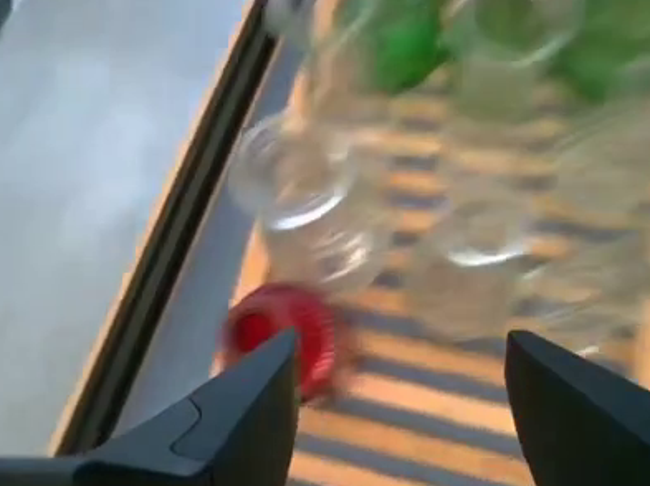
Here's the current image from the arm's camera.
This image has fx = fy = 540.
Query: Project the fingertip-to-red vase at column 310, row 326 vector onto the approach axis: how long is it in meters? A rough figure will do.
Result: 0.16 m
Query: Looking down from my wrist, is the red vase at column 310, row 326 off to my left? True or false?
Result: True
